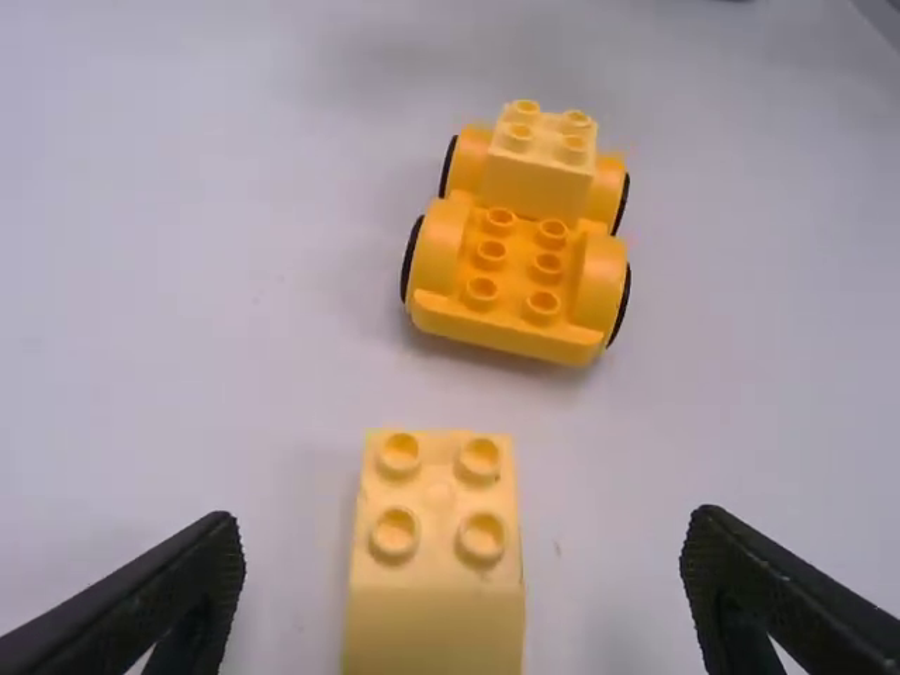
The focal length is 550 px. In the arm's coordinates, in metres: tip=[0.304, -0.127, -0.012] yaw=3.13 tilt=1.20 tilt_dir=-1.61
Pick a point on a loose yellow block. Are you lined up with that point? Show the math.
Loose yellow block: at (433, 564)
Going straight down, the gripper lands at: (462, 560)
Offset right in the image ≈ -0.005 m
Offset up in the image ≈ 0.000 m
Image right, in the arm's axes = (cos(yaw), sin(yaw)) = (cos(3.13), sin(3.13)) = (-1.000, 0.012)
Image up, in the arm's axes = (-sin(yaw), cos(yaw)) = (-0.012, -1.000)
Move = offset right × image right + offset up × image up = -0.005 × (-1.000, 0.012) + 0.000 × (-0.012, -1.000) = (0.005, 0.000) m
New position = tip + move = (0.304, -0.127) + (0.005, 0.000) = (0.309, -0.127) m
Length of the move = √(0.005² + 0.000²) = 0.005 m
Lined up (within 0.02 m)? 0.005 < 0.02, so yes
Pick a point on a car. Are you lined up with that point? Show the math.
Car: at (513, 288)
Going straight down, the gripper lands at: (462, 560)
Offset right in the image ≈ 0.015 m
Offset up in the image ≈ 0.074 m
Image right, in the arm's axes = (cos(yaw), sin(yaw)) = (cos(3.13), sin(3.13)) = (-1.000, 0.012)
Image up, in the arm's axes = (-sin(yaw), cos(yaw)) = (-0.012, -1.000)
Move = offset right × image right + offset up × image up = 0.015 × (-1.000, 0.012) + 0.074 × (-0.012, -1.000) = (-0.016, -0.074) m
New position = tip + move = (0.304, -0.127) + (-0.016, -0.074) = (0.288, -0.201) m
Length of the move = √((-0.016)² + (-0.074)²) = 0.076 m
Lined up (within 0.02 m)? 0.076 ≥ 0.02, so no
